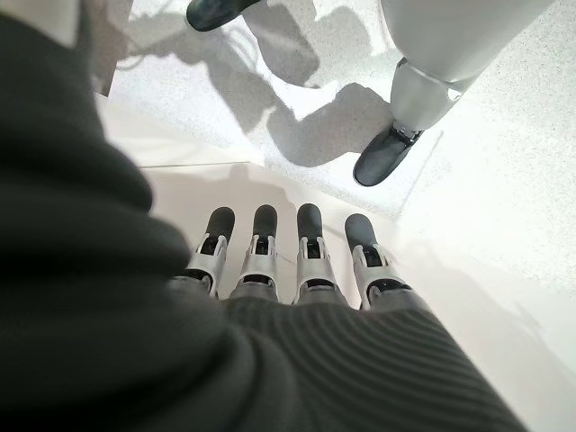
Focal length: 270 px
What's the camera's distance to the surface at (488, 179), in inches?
That's 18.7 inches.
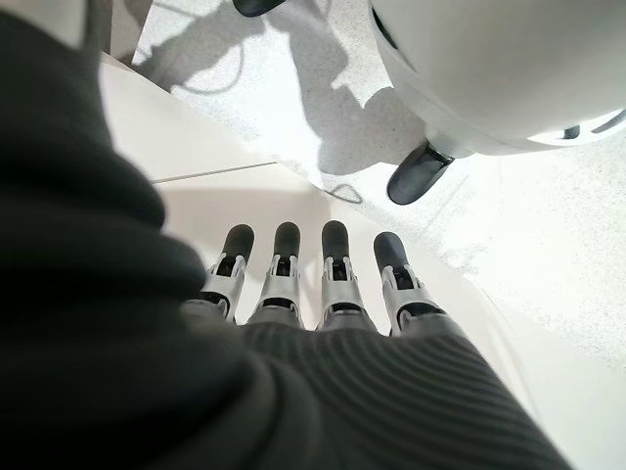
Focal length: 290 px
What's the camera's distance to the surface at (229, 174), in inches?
That's 13.4 inches.
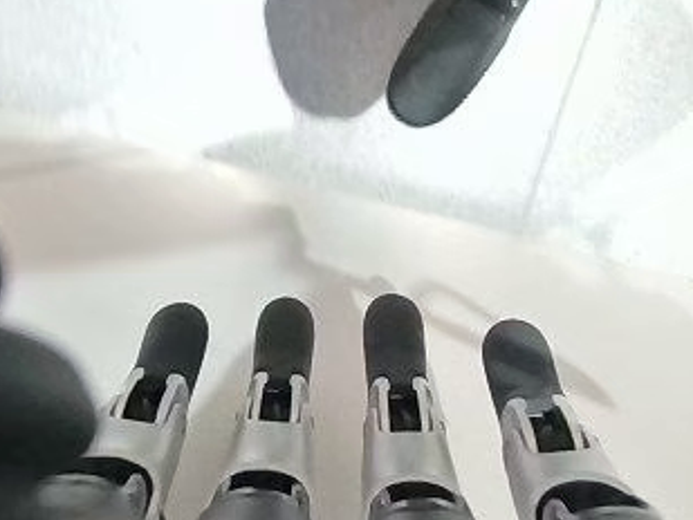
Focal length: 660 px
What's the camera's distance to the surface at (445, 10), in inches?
That's 20.8 inches.
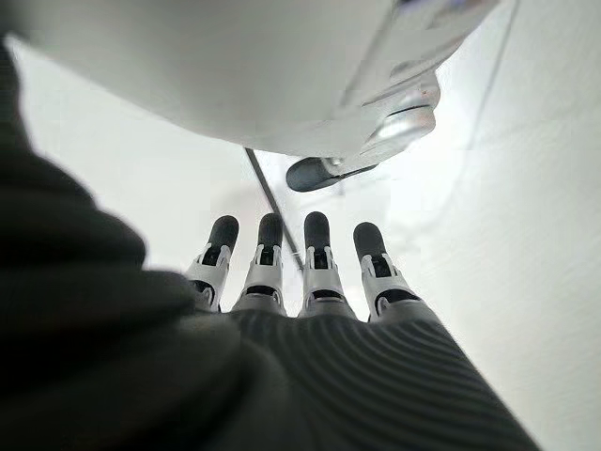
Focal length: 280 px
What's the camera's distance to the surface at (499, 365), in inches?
That's 22.6 inches.
